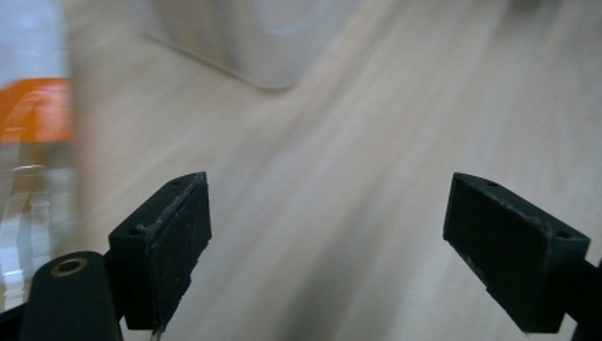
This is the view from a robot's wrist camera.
Which one is more in the foreground, the point at (146,56) or the container at (263,36)? Format: JSON Answer: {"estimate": "container at (263,36)"}
How far is the point at (324,318) away from the container at (263,36) (cm)? Format: JSON Answer: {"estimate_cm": 13.4}
What depth would a depth sensor at the camera report for the orange bag at (36,112) (cm)? Format: JSON Answer: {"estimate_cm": 15.1}
Figure out whether the point at (324,318) or the point at (581,316) is nearer the camera. Format: JSON Answer: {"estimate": "point at (581,316)"}
What's the depth of the point at (60,242) in this frame (cm)? Format: JSON Answer: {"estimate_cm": 13.5}
The point at (517,290) vs the point at (321,228): is the first one nearer the camera? Format: JSON Answer: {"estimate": true}
the camera and the point at (243,328) less than 30 cm apart? Format: JSON Answer: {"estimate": true}
